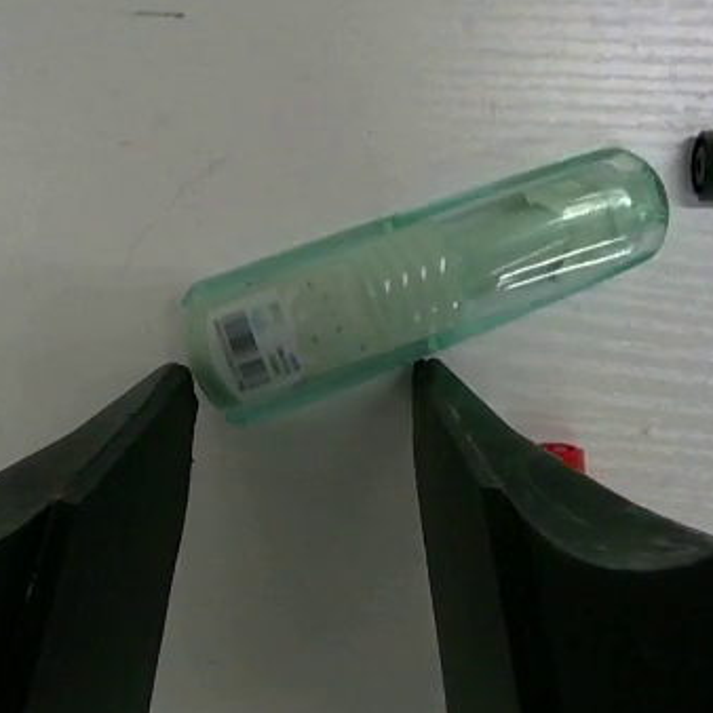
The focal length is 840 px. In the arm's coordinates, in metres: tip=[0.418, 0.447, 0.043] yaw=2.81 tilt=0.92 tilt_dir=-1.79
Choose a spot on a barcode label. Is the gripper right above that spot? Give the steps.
Barcode label: pixel (254, 334)
Spot straight below the gripper: (301, 379)
Error right in the image ~ -0.009 m
Error up in the image ~ 0.008 m
Image right, in the arm's axes = (cos(yaw), sin(yaw)) = (cos(2.81), sin(2.81)) = (-0.946, 0.326)
Image up, in the arm's axes = (-sin(yaw), cos(yaw)) = (-0.326, -0.946)
Move = error right * image right + error up * image up = -0.009 * (-0.946, 0.326) + 0.008 * (-0.326, -0.946) = (0.006, -0.011) m
New position = tip + move = (0.418, 0.447) + (0.006, -0.011) = (0.424, 0.436) m
Length of the move = sqrt(0.006**2 + (-0.011)**2) = 0.013 m
Lined up (within 0.02 m)? 0.013 < 0.02, so yes
